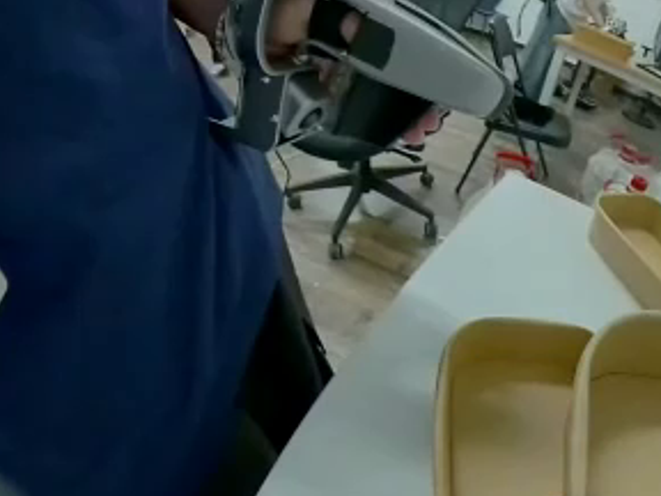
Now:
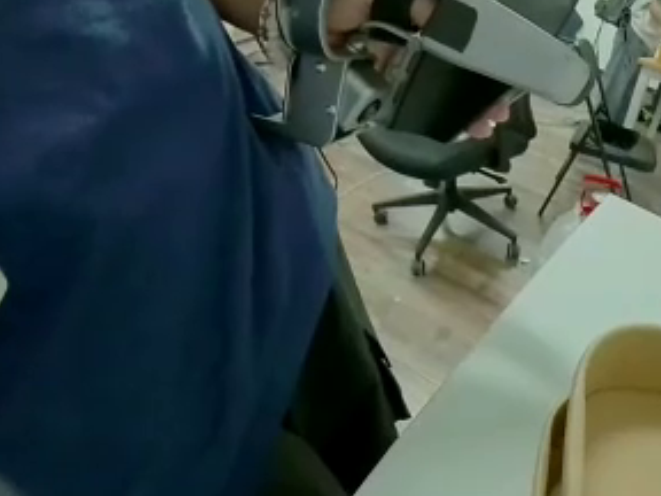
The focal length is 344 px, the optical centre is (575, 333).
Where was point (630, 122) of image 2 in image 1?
[545, 99]
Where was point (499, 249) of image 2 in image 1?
[416, 228]
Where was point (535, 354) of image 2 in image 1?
[443, 310]
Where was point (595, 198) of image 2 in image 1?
[504, 175]
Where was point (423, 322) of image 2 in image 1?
[344, 305]
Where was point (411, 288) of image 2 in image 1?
[330, 272]
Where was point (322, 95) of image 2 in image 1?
[266, 105]
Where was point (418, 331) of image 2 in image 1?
[340, 315]
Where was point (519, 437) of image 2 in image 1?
[432, 373]
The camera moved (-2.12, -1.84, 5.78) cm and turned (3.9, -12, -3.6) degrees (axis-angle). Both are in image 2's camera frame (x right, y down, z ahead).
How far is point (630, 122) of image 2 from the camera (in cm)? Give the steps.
In image 1: (545, 99)
Lens distortion: too large to triangulate
Depth by eye ~ 174.5 cm
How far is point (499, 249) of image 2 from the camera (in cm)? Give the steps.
In image 1: (416, 228)
Lens distortion: too large to triangulate
Depth by eye ~ 146.2 cm
